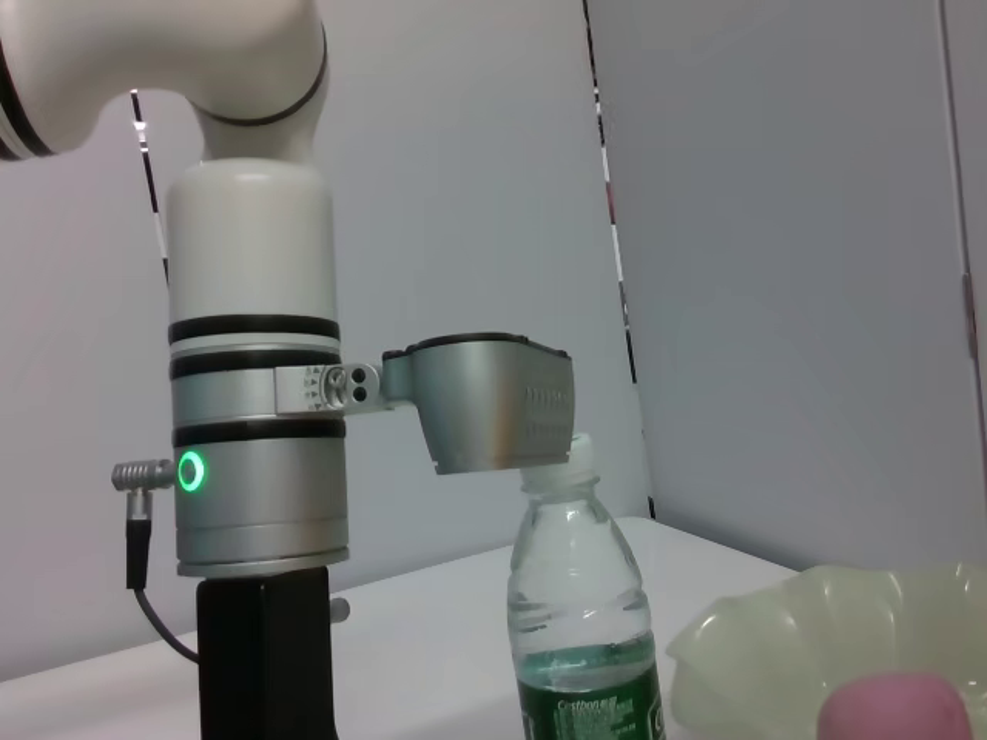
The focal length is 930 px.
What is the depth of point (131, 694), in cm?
65.2
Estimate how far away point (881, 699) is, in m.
0.40
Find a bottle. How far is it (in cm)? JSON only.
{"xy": [577, 602], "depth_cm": 36.9}
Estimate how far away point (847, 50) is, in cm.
57.8
